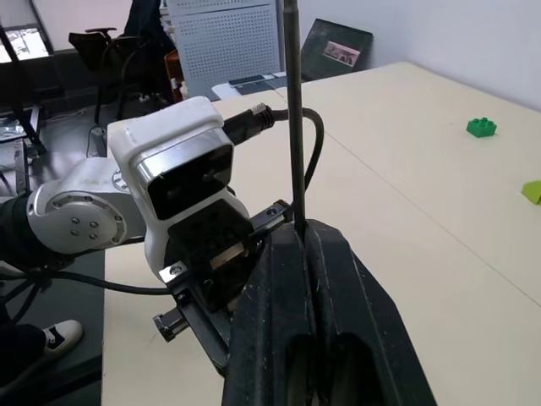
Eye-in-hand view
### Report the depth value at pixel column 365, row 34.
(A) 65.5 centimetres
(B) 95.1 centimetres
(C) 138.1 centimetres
B

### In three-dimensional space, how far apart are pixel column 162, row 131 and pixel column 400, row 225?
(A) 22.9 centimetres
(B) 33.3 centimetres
B

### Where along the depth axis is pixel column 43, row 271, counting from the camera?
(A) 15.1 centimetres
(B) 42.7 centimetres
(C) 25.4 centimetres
C

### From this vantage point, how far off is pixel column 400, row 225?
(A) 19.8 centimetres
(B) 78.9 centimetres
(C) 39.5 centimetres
C

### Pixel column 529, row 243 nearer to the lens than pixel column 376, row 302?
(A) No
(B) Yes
A

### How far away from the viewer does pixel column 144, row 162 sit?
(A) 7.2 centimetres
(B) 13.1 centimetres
B

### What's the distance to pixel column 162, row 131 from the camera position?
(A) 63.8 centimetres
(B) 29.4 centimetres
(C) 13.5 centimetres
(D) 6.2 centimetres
C

